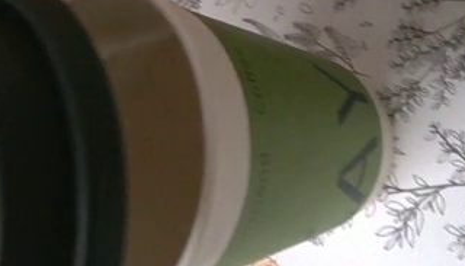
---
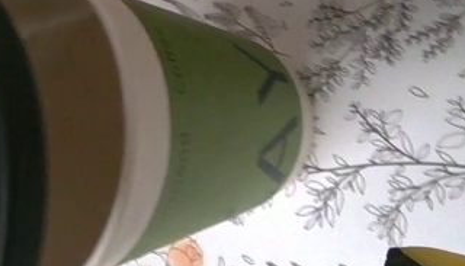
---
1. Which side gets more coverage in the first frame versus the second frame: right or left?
left
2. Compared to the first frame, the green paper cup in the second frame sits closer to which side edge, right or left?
left
